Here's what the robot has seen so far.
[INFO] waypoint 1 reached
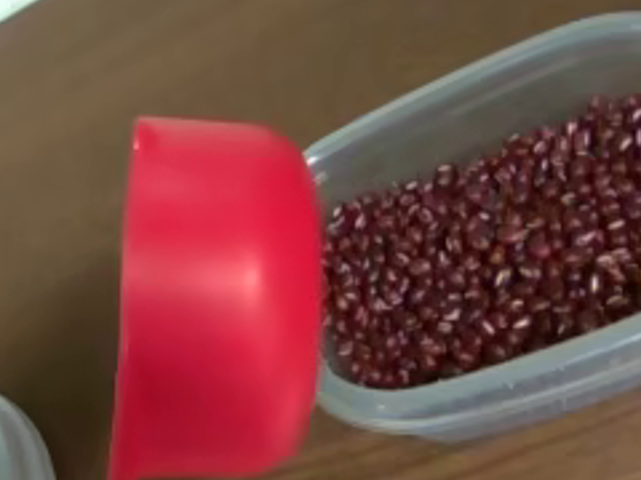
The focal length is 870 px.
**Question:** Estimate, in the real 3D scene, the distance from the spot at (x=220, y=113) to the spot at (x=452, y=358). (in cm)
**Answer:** roughly 21.8cm

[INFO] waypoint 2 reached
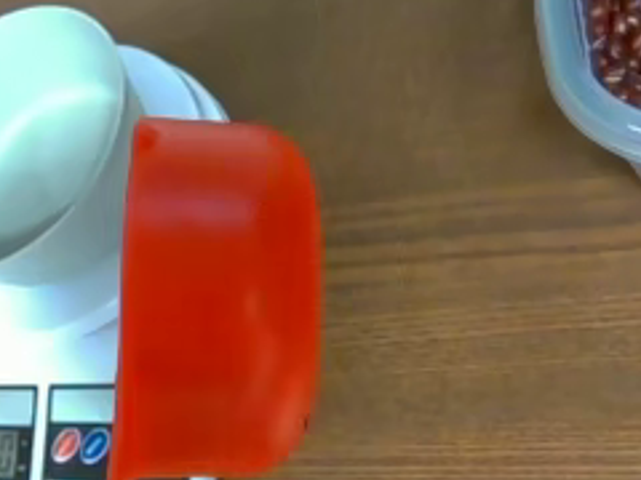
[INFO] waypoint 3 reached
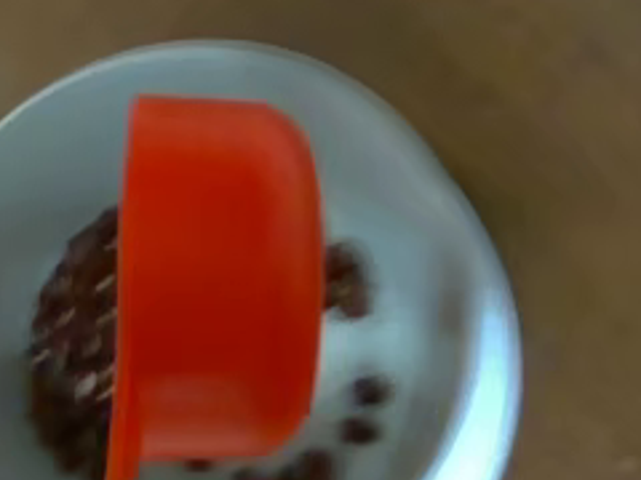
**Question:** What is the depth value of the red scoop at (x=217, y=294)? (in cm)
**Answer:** roughly 11.2cm

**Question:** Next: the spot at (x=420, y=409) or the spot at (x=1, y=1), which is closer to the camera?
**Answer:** the spot at (x=420, y=409)

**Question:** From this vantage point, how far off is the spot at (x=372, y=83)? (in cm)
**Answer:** roughly 28.8cm

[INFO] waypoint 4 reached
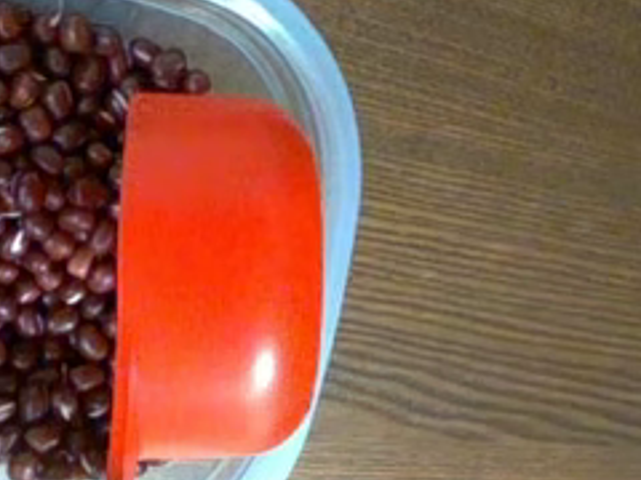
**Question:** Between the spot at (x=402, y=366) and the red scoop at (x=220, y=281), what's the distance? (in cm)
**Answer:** roughly 17.5cm

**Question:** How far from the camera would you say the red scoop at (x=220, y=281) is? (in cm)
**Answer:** roughly 11.5cm

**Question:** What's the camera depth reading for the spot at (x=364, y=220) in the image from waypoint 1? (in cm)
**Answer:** roughly 33.3cm

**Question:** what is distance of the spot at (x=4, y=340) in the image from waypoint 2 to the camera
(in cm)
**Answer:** roughly 36.2cm

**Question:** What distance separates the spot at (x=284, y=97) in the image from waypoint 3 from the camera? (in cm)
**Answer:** roughly 19.6cm

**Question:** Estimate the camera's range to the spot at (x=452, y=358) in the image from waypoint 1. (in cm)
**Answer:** roughly 30.0cm

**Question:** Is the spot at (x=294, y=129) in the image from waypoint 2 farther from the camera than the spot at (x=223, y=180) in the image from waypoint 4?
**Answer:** yes

